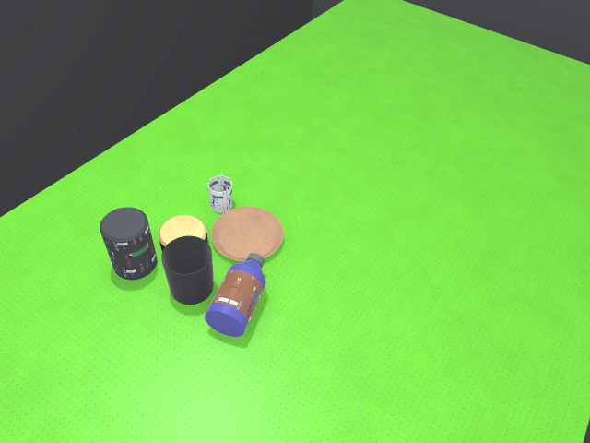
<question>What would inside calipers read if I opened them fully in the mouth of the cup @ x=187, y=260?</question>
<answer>7.4 centimeters</answer>
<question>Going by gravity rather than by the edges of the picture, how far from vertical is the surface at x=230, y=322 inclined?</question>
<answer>1 degree</answer>
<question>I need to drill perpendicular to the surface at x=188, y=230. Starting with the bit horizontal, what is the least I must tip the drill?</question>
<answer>90 degrees</answer>
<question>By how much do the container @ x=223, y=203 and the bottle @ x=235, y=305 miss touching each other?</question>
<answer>14.1 centimeters</answer>
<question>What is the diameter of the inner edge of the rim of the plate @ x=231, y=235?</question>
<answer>13.0 centimeters</answer>
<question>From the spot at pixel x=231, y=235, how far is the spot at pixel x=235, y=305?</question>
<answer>19.9 centimeters</answer>
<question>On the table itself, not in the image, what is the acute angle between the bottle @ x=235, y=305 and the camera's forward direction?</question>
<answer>14 degrees</answer>
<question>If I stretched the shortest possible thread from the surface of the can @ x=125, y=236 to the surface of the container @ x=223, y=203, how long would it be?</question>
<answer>14.3 centimeters</answer>
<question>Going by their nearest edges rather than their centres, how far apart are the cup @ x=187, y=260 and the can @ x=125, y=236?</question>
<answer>3.6 centimeters</answer>
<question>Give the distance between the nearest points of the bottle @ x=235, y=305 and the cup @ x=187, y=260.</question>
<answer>1.9 centimeters</answer>
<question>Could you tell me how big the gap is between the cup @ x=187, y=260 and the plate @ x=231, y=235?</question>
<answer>3.9 centimeters</answer>
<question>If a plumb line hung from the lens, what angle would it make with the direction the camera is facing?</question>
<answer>42 degrees</answer>
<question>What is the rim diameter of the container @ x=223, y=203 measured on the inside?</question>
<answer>4.3 centimeters</answer>
